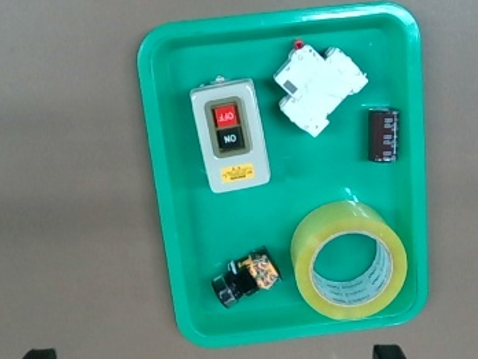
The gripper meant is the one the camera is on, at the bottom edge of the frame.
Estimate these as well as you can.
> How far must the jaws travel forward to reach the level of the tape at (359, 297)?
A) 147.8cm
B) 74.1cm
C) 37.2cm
C
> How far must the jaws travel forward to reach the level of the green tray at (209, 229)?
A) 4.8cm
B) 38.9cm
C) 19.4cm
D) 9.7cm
B
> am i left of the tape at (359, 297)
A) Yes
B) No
A
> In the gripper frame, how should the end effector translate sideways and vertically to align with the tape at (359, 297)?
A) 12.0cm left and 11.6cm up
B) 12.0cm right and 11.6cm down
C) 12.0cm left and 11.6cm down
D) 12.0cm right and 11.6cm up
B
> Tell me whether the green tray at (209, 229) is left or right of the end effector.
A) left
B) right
A
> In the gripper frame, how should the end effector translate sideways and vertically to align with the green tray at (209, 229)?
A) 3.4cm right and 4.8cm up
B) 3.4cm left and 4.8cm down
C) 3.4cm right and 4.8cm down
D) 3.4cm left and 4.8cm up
B
